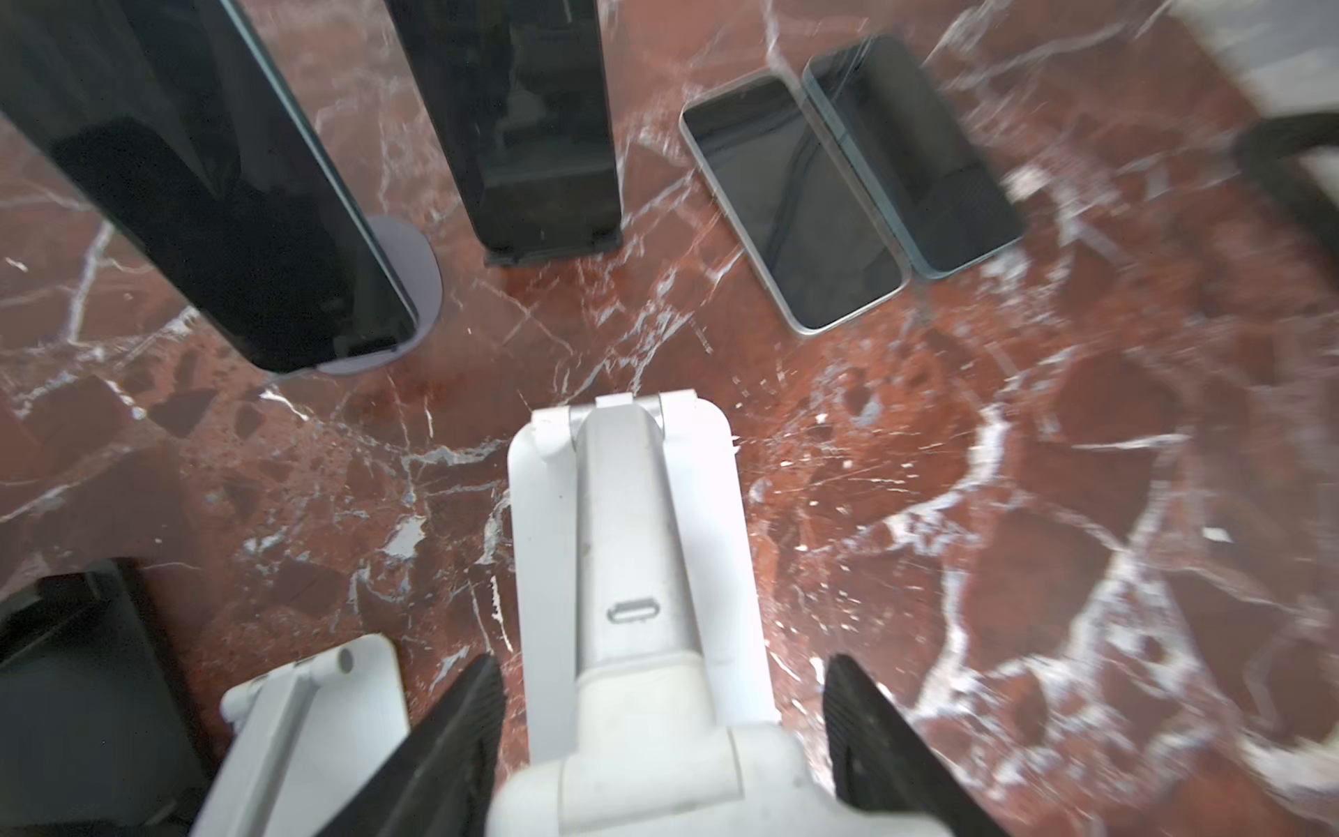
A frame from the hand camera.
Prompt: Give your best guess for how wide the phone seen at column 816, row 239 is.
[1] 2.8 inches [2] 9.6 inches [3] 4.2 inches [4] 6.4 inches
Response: 1

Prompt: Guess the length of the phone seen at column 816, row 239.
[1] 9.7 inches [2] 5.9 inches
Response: 2

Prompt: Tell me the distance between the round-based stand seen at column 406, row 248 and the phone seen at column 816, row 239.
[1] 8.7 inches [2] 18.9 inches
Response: 1

